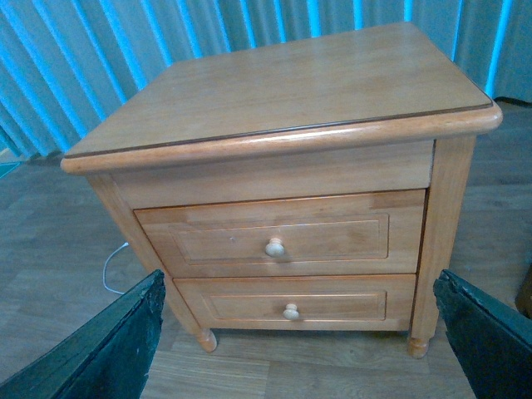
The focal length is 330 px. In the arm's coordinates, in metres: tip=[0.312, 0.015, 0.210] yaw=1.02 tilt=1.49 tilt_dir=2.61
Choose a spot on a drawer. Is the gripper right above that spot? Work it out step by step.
Drawer: pixel (274, 237)
Where the gripper would land: below the image
Gap right in the image: about -0.043 m
Gap up in the image: about 0.271 m
Image right, in the arm's axes = (cos(yaw), sin(yaw)) = (cos(1.02), sin(1.02)) = (0.523, 0.852)
Image up, in the arm's axes = (-sin(yaw), cos(yaw)) = (-0.852, 0.523)
Move = gap right * image right + gap up * image up = -0.043 * (0.523, 0.852) + 0.271 * (-0.852, 0.523) = (-0.253, 0.105) m
Goal = tip + move = (0.312, 0.015) + (-0.253, 0.105) = (0.059, 0.120) m
Length of the move = sqrt((-0.253)^2 + 0.105^2) = 0.274 m
Lined up (within 0.02 m)? 0.274 >= 0.02, so no
